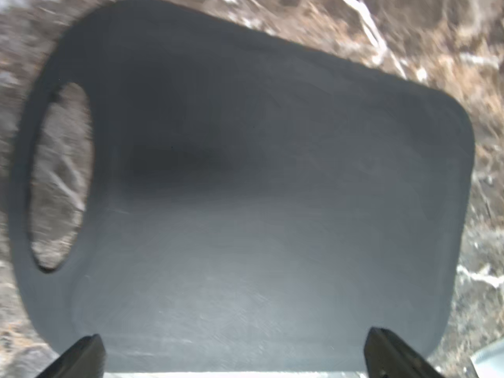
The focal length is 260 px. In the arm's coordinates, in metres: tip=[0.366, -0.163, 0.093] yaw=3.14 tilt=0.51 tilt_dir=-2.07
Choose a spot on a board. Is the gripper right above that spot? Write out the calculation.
Board: pixel (264, 193)
Spot straight below the gripper: (199, 279)
Error right in the picture: about 0.044 m
Error up in the picture: about 0.052 m
Picture right, in the arm's axes = (cos(yaw), sin(yaw)) = (cos(3.14), sin(3.14)) = (-1.000, 0.002)
Picture up, in the arm's axes = (-sin(yaw), cos(yaw)) = (-0.002, -1.000)
Move = error right * picture right + error up * picture up = 0.044 * (-1.000, 0.002) + 0.052 * (-0.002, -1.000) = (-0.044, -0.052) m
Target = tip + move = (0.366, -0.163) + (-0.044, -0.052) = (0.322, -0.215) m
Length of the move = sqrt((-0.044)^2 + (-0.052)^2) = 0.068 m
Lined up (within 0.02 m)? 0.068 >= 0.02, so no
